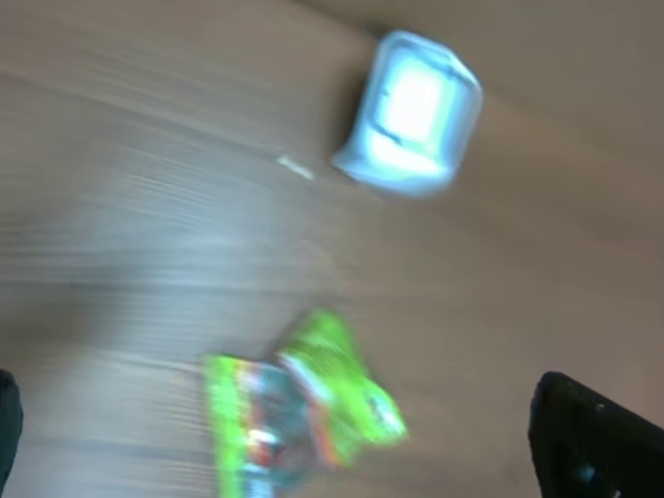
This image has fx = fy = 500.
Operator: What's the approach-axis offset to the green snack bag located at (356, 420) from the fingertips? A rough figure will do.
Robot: Looks like 0.27 metres.
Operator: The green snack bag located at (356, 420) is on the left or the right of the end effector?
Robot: The answer is right.
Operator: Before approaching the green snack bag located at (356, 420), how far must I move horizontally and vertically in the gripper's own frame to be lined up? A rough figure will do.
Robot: The gripper should go 0.08 metres to the right and 0.30 metres down.
